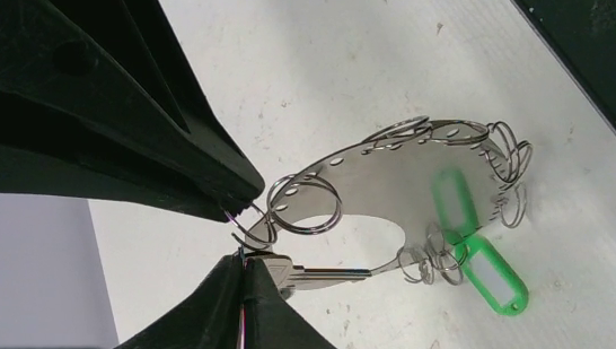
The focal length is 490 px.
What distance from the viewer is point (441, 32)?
0.302 metres

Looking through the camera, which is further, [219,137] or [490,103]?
[490,103]

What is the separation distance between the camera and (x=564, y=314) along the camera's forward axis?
24.6 centimetres

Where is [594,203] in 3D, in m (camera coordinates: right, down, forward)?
(0.132, 0.014, 0.238)

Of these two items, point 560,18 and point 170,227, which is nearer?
point 560,18

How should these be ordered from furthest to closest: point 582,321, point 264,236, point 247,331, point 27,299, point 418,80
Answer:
point 27,299 → point 418,80 → point 582,321 → point 264,236 → point 247,331

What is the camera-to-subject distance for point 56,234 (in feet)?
2.684

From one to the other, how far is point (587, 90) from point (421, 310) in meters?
0.151

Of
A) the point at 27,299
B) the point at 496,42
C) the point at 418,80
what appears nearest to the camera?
the point at 496,42

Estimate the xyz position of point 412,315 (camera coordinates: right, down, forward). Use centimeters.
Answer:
(6.6, 9.0, 31.3)

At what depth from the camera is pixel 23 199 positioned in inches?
32.20

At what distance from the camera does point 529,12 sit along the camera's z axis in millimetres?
264

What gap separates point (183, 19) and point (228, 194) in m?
0.456

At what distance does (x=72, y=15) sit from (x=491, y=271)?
0.779ft

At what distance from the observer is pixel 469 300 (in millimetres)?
284

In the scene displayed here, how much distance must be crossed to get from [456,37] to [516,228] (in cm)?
11.3

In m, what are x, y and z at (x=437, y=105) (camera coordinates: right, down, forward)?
(0.076, -0.040, 0.304)

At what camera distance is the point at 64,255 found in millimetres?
804

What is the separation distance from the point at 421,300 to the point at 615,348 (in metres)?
0.105

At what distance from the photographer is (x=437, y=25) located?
1.001 ft

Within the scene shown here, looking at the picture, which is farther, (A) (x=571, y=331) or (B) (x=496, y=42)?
(B) (x=496, y=42)

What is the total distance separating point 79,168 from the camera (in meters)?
0.115

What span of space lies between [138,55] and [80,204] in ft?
2.790
